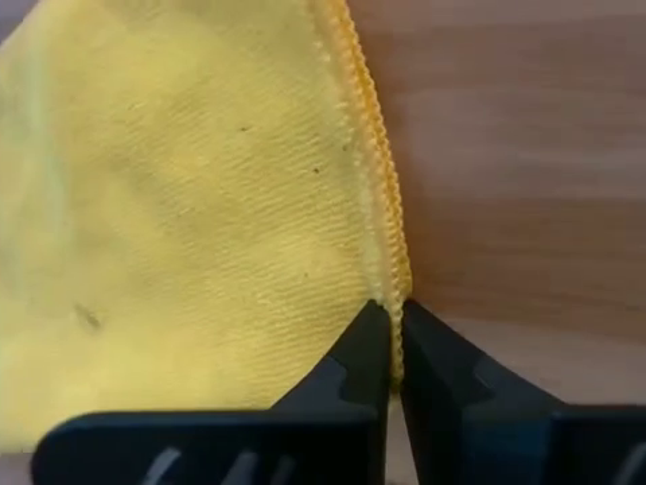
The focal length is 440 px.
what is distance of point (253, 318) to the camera roughly 135 mm
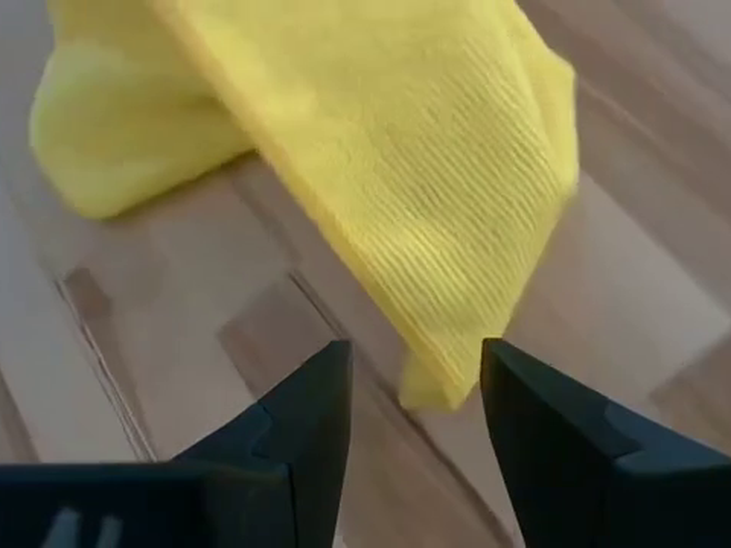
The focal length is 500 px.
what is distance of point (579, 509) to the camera roughly 65 mm
